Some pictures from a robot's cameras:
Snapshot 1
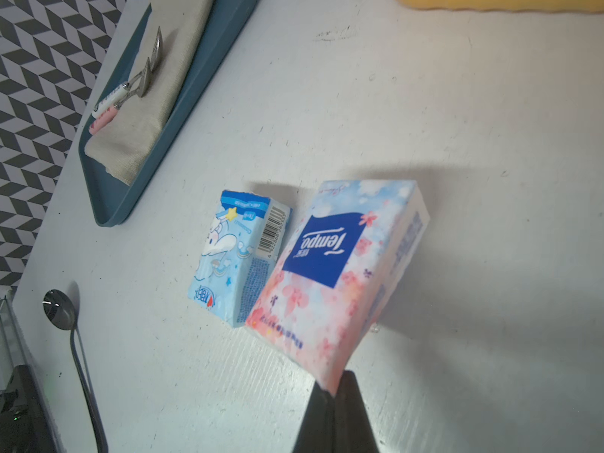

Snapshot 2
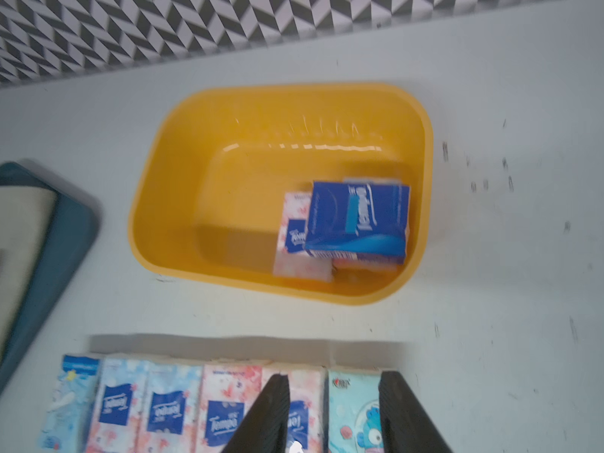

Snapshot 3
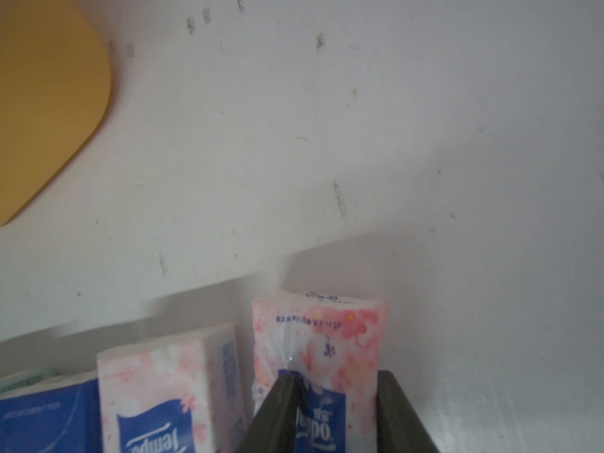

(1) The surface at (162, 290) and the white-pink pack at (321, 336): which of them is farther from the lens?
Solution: surface at (162, 290)
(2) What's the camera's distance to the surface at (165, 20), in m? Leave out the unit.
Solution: 0.150
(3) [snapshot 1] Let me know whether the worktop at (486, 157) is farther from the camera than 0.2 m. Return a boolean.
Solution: False
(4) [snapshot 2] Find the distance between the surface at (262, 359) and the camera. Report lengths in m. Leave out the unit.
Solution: 0.226
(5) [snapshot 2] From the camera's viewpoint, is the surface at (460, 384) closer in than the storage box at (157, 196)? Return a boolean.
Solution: True
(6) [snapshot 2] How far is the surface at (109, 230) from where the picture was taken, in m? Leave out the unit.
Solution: 0.308
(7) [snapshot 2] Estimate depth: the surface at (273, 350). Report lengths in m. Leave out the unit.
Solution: 0.225
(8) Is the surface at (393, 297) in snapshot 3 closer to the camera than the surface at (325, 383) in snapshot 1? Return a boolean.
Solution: False
